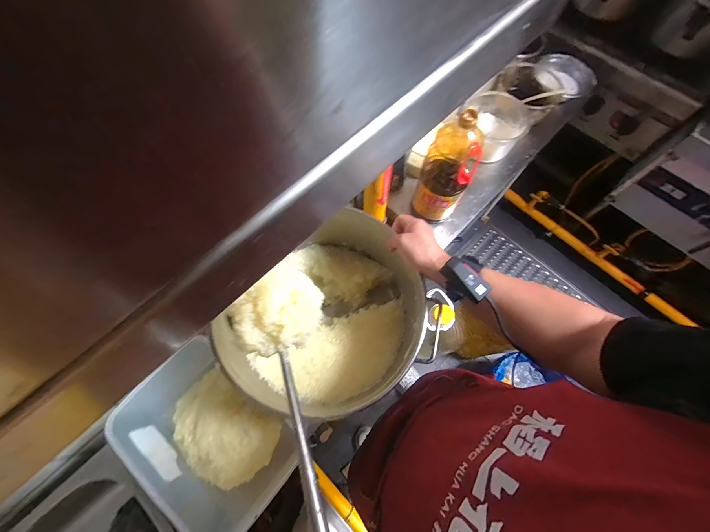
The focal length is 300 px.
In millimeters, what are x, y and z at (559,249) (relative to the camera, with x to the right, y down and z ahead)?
(1047, -83, 1527)

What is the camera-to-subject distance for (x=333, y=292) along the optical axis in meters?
0.694

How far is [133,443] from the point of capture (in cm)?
51.0

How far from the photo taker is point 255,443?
1.834 feet

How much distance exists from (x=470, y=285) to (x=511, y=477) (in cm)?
22.6

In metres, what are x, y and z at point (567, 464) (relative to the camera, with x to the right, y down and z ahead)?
(0.158, 0.148, 0.221)

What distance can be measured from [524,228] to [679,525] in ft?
5.321

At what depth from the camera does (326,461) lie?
124.0 centimetres

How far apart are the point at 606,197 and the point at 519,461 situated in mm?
1386

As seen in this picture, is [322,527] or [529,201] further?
[529,201]

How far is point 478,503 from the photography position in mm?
260

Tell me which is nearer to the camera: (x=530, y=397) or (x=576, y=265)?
(x=530, y=397)

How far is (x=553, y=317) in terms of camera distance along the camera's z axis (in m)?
0.396

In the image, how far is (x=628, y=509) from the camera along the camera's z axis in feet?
0.578

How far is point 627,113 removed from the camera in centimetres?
109.6

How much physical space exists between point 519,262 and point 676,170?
0.702 metres

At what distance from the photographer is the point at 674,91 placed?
94.4 cm

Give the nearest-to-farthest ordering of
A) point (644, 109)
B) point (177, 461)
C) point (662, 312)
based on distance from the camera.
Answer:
point (177, 461) → point (644, 109) → point (662, 312)

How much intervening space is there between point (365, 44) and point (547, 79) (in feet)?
2.089

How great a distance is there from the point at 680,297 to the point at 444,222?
4.249ft

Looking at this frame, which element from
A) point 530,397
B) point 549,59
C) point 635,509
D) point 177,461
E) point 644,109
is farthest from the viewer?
point 644,109

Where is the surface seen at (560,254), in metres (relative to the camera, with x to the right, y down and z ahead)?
(1.050, -0.057, 1.525)

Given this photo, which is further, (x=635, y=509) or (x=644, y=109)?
(x=644, y=109)
